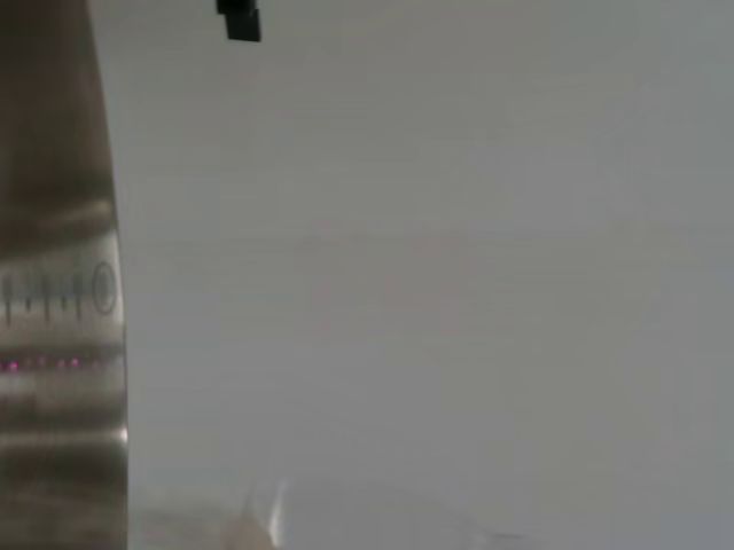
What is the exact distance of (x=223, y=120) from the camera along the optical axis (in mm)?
487

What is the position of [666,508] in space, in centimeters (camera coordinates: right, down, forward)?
(19.9, 15.8, 47.8)

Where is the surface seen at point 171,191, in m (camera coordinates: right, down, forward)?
(-0.143, -0.060, 0.492)

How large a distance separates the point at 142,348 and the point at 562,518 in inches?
12.20

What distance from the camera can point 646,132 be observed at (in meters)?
0.521

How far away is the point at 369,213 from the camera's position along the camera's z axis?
0.505m

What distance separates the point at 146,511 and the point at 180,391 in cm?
7.9

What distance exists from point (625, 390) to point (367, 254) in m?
0.213

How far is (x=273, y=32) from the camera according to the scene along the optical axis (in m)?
0.482

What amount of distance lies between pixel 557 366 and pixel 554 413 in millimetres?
34

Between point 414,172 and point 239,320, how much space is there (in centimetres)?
16.7

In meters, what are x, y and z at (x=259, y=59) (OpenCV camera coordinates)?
(-0.080, -0.151, 0.483)

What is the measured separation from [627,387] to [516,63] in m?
0.250

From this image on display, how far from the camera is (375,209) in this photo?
505 millimetres

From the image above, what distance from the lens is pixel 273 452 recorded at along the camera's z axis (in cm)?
46.5

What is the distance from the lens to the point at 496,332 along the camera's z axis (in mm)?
512

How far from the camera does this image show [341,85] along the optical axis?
49.2cm

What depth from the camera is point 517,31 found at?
504 mm
